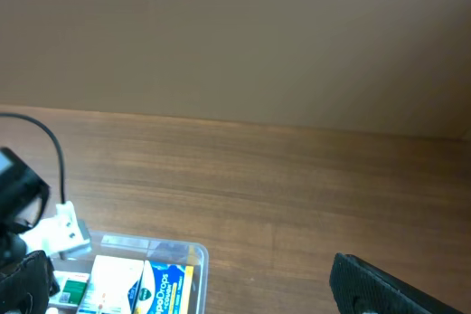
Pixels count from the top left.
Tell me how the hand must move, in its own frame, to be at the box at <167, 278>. Left 49 millimeters / down 290 millimeters / forward 266 millimeters.
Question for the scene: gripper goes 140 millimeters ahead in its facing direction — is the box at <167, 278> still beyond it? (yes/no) Yes.
